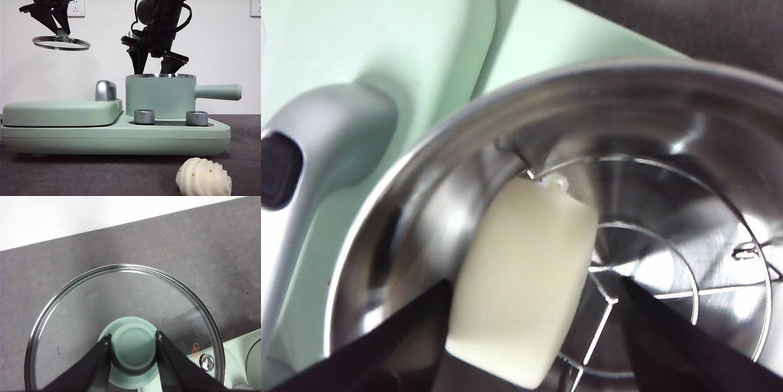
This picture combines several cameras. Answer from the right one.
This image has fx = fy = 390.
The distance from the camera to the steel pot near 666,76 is 8.3 centimetres.
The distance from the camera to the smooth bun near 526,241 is 10.3 centimetres.
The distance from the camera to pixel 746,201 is 14.0 centimetres.
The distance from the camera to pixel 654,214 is 15.9 centimetres.
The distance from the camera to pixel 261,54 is 15.5 centimetres.
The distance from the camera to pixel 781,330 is 14.9 centimetres.
